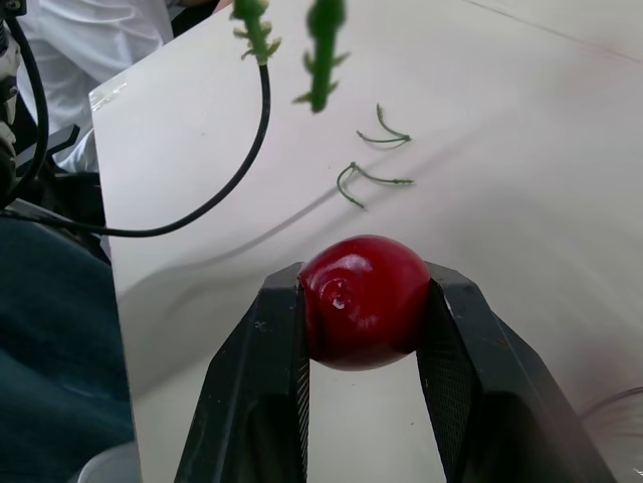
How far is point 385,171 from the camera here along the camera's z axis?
272 millimetres

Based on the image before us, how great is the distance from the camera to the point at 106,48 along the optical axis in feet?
2.68

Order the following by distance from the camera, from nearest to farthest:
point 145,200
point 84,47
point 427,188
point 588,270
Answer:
1. point 588,270
2. point 427,188
3. point 145,200
4. point 84,47

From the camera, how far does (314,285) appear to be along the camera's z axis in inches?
3.17

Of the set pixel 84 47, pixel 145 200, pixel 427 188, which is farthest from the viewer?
pixel 84 47

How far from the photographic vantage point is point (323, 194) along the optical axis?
28.0cm

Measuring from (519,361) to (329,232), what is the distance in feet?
0.66

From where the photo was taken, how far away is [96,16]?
787mm

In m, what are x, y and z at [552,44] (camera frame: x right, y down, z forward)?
(0.166, -0.143, 0.286)

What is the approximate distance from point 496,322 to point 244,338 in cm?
4.3

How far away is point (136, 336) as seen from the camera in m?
0.27

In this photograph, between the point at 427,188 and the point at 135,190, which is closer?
the point at 427,188

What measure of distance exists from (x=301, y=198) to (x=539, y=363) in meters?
0.23

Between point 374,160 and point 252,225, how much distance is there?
99 millimetres

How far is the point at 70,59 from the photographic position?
83.8 centimetres

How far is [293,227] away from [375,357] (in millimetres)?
198

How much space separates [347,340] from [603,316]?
0.514 feet

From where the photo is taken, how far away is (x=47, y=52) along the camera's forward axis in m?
0.84

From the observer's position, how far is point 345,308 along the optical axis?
0.08 metres

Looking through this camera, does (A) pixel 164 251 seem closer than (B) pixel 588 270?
No

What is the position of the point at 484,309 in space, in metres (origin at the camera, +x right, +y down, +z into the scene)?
(0.028, 0.012, 0.070)

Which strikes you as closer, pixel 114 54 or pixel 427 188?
pixel 427 188

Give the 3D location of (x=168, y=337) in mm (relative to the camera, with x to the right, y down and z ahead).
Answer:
(-102, 63, 256)
